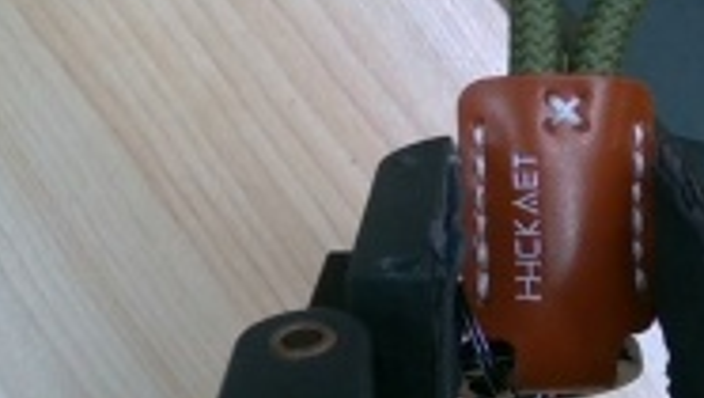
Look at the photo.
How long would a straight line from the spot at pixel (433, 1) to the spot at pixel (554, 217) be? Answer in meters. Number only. 0.177
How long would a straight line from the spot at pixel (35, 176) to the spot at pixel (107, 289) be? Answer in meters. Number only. 0.041
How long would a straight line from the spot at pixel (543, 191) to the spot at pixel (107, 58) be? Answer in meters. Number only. 0.203
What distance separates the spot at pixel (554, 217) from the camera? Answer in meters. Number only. 0.094
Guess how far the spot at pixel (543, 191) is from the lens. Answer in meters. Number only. 0.094
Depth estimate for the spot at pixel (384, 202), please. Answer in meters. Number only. 0.089
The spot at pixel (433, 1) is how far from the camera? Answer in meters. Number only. 0.258
